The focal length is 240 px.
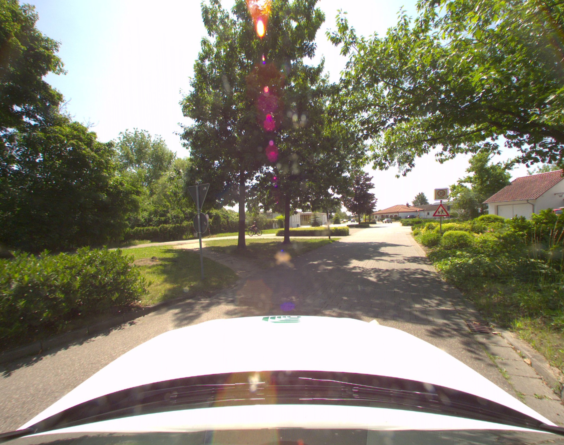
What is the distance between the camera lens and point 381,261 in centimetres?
896

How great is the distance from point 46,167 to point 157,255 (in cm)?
770

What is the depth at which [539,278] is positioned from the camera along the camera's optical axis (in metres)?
3.82

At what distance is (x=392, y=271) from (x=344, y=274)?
1601mm

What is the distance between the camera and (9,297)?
118 inches

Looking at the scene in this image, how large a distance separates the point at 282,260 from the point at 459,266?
598cm

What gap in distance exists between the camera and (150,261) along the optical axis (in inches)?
375

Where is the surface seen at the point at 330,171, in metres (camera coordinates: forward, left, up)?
(12.64, -2.52, 2.64)

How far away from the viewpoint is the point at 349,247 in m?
13.5

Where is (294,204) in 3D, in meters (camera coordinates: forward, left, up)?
(16.69, -0.87, 1.24)

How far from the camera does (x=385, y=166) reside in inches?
469

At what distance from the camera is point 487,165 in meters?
31.3

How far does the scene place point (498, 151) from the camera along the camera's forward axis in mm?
10955

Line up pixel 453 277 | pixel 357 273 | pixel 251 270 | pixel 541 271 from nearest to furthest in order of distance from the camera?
pixel 541 271 → pixel 453 277 → pixel 357 273 → pixel 251 270

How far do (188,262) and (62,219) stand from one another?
10.4 meters

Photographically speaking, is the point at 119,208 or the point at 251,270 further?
the point at 119,208

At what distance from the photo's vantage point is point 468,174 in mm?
32260

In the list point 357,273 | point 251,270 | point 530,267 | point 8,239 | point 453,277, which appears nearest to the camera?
point 530,267

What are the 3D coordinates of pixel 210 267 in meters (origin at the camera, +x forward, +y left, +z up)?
(8.69, 2.61, -1.62)

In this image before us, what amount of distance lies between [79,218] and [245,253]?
448 inches

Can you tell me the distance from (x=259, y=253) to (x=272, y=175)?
170 inches

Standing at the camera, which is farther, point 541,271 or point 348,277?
point 348,277

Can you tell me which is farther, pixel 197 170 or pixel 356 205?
pixel 356 205
